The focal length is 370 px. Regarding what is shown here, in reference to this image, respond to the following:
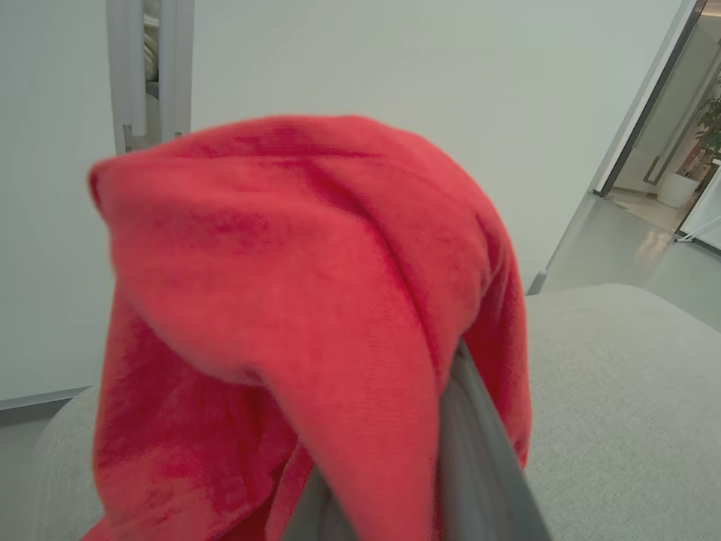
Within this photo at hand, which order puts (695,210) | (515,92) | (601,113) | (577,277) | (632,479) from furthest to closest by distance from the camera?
(695,210)
(577,277)
(601,113)
(515,92)
(632,479)

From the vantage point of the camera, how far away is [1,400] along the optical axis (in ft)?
1.999

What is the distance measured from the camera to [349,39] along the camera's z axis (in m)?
0.529

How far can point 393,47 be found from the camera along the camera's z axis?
0.557 m

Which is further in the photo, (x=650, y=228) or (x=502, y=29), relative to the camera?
(x=650, y=228)

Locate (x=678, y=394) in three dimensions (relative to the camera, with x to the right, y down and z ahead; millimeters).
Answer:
(451, 177, 468)

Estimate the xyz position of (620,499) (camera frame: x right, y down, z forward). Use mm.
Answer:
(243, 215, 314)

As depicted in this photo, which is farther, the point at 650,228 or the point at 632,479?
the point at 650,228

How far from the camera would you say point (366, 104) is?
590 millimetres

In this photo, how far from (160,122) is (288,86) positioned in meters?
0.175

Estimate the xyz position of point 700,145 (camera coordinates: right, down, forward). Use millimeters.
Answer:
(3443, -1277, 3294)

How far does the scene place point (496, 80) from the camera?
0.663 metres

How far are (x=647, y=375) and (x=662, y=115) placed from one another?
4288mm

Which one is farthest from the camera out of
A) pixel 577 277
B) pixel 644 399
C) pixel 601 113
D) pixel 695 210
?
pixel 695 210

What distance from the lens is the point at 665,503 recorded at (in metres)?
0.321

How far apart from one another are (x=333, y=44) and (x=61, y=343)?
0.607 m

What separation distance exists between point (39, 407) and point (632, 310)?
1080 mm

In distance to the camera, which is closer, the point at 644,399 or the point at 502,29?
the point at 644,399

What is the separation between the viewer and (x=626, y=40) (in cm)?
73.7

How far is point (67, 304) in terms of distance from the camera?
0.574 metres

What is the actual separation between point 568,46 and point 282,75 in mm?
577

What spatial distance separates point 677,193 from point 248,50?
4700 mm

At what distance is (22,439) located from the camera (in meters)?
0.605
